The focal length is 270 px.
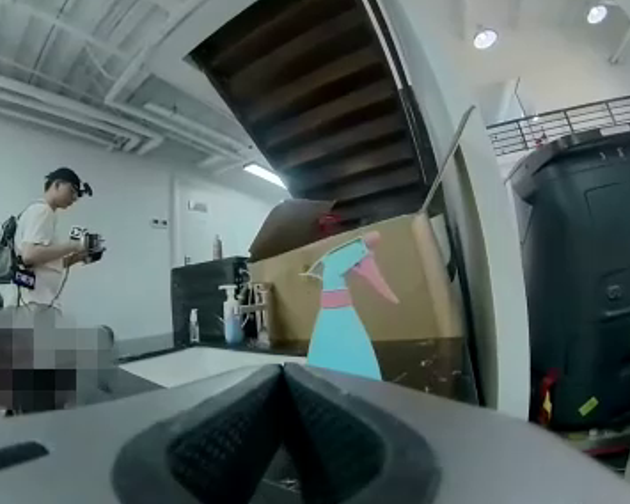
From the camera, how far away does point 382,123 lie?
195.8 centimetres

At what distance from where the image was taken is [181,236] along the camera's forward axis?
2783 mm

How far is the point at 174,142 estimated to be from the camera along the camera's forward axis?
2.773m

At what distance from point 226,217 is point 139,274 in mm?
1426

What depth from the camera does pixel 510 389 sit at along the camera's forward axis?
0.649 meters

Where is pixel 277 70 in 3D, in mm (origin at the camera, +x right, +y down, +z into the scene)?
(-243, -1312, 1676)

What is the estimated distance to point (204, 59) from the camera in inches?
63.81

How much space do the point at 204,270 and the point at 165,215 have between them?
72.99 inches

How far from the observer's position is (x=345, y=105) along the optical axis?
6.104 ft

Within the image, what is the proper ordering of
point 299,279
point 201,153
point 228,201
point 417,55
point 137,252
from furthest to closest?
point 228,201 → point 201,153 → point 137,252 → point 417,55 → point 299,279

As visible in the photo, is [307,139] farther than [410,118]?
Yes

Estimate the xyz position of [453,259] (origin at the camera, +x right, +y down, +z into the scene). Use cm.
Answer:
(80.0, 5.2, 148.6)

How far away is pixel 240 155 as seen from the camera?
2972 mm

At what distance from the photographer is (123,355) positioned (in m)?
0.596

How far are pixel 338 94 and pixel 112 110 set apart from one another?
1954 mm

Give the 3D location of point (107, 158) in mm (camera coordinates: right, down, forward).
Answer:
(-2038, -913, 2090)

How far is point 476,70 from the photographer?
466.5 centimetres

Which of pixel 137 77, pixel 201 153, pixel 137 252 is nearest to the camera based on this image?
pixel 137 77

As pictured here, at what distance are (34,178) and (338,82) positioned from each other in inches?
103.20

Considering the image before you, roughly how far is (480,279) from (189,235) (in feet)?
9.340

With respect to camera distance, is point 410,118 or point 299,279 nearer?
point 299,279

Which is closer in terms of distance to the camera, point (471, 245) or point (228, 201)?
point (471, 245)

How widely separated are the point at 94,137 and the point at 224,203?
179.1 cm
